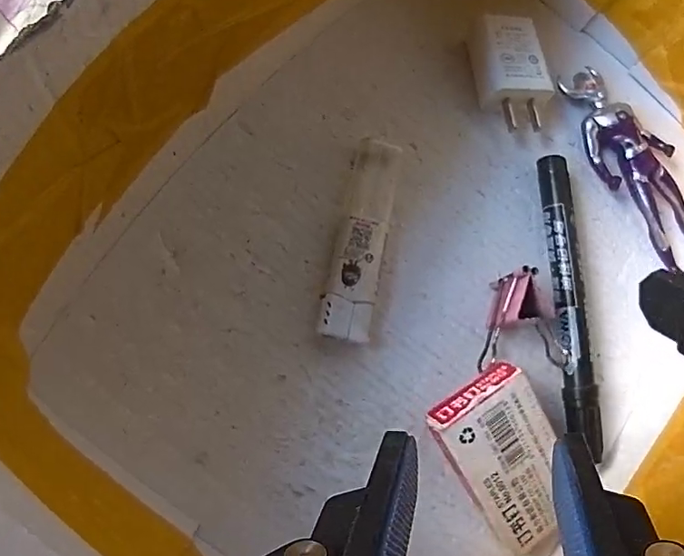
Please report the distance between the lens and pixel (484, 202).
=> About 23.0cm.
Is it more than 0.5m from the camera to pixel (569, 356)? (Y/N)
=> N
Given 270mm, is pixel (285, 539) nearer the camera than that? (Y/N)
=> Y
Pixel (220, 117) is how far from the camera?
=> The depth is 21.7cm.
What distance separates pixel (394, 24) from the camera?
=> Roughly 24.4cm.
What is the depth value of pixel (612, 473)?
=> 20.8cm, roughly.
